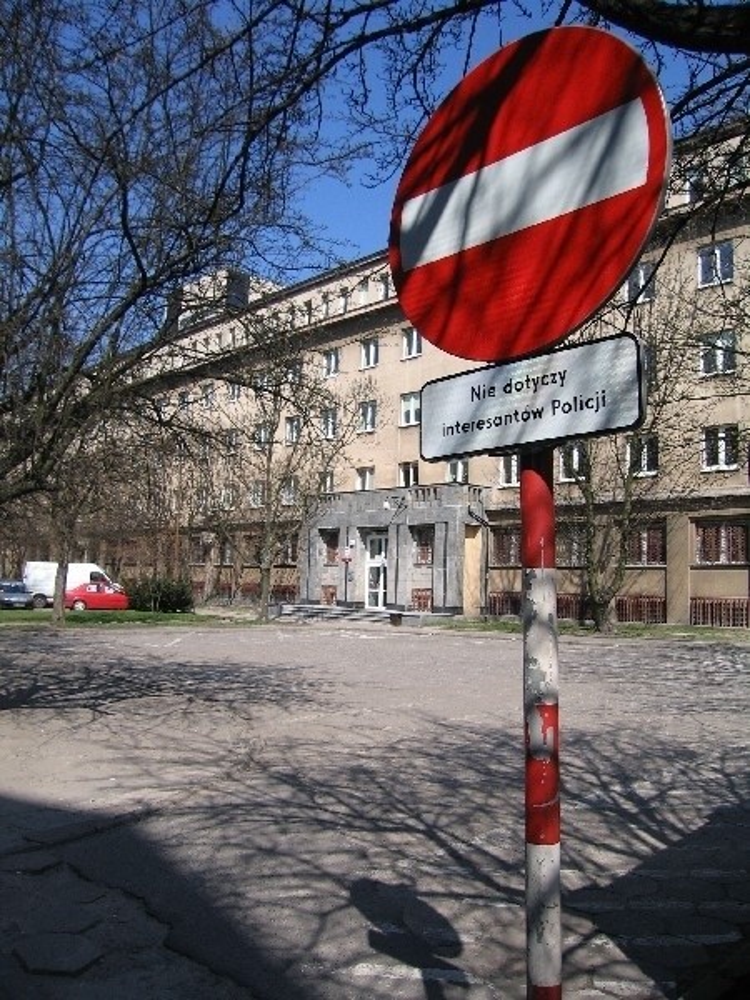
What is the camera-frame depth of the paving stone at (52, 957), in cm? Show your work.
Edge pixels: (14, 952), (102, 955)
Actual size across the line of sight ≈ 37.9 cm
Size in pixels = √((102 − 14)² + (955 − 952)²) = 88 px
Focal length ≈ 950 px
Depth = focal length × actual size ÷ size in pixels = 950 × 37.9 ÷ 88 = 409.1 cm
